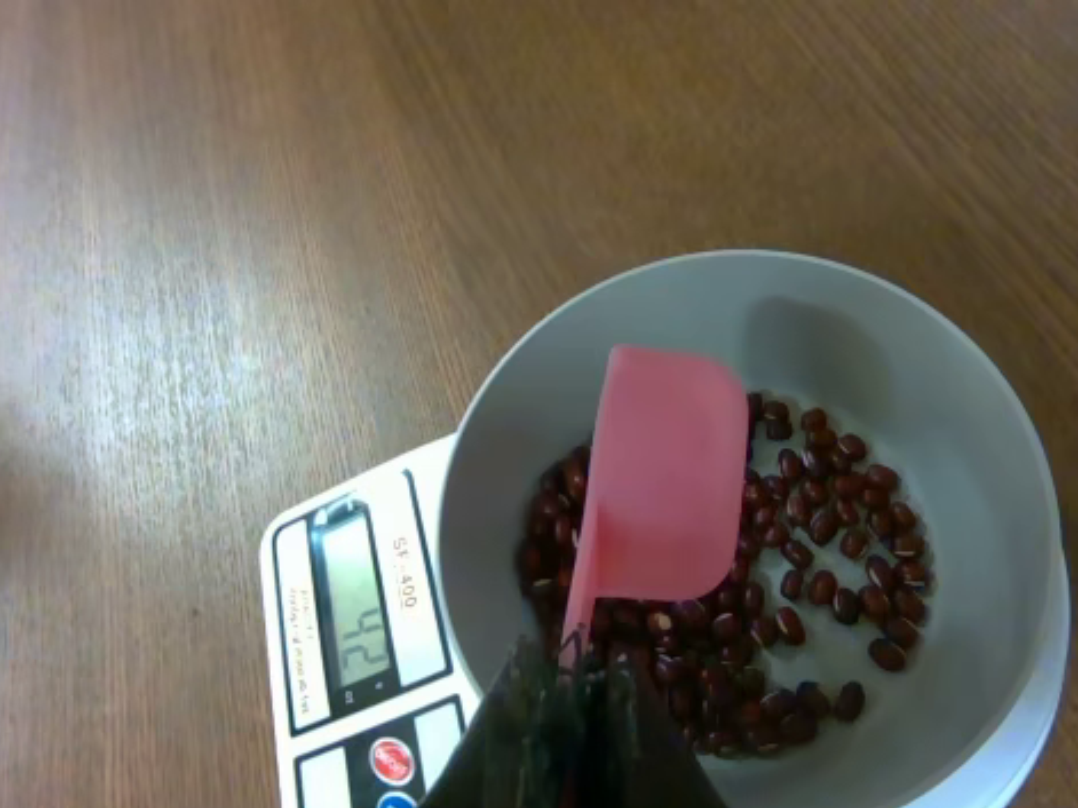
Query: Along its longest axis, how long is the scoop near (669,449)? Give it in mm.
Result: Looks like 40 millimetres.
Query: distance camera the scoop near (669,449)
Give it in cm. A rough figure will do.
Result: Close to 11 centimetres.
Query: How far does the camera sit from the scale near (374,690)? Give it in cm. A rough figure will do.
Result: It's about 21 centimetres away.
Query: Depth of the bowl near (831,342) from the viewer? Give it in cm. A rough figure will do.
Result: Roughly 18 centimetres.
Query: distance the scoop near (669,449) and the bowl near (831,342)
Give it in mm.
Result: Around 84 millimetres, point to point.
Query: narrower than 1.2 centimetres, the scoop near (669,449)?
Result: No.
